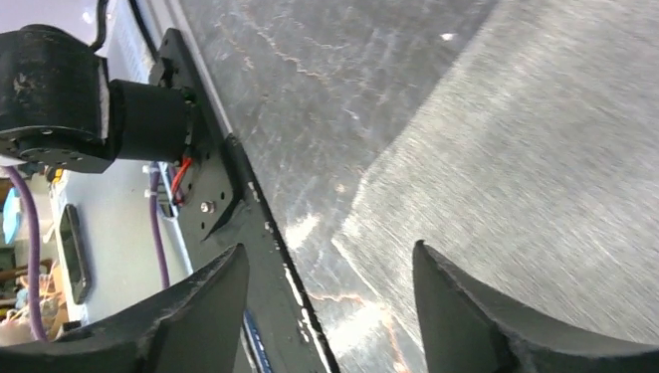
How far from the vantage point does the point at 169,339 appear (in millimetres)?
78

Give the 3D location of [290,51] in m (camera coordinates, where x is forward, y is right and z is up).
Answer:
(0.285, -0.025, 0.088)

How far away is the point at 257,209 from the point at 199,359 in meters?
0.216

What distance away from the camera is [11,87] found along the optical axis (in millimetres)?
265

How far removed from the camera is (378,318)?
0.224 meters

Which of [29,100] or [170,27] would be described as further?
[170,27]

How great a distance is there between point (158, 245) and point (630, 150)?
1.244ft

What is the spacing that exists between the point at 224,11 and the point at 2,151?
0.188m

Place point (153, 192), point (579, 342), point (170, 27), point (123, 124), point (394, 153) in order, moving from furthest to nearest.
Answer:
point (153, 192) > point (170, 27) > point (123, 124) > point (394, 153) > point (579, 342)

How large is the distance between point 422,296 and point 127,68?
0.494m

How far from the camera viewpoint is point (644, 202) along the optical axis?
5.48 inches

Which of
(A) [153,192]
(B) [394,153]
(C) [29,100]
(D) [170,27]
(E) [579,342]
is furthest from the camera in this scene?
(A) [153,192]

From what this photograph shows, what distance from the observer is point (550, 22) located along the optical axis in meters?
0.163

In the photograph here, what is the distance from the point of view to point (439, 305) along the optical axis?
0.112m

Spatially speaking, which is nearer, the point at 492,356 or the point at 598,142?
the point at 492,356

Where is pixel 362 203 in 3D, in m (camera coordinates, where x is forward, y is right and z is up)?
(0.234, 0.018, -0.009)

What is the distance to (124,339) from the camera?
0.228ft

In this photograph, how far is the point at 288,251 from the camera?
0.284 m

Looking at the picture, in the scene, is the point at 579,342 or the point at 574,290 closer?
the point at 579,342

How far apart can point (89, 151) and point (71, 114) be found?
0.030 metres

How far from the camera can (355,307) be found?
0.236m

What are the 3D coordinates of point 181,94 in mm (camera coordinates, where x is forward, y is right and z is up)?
(357, -121, 75)

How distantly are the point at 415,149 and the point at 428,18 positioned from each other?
6.2 centimetres
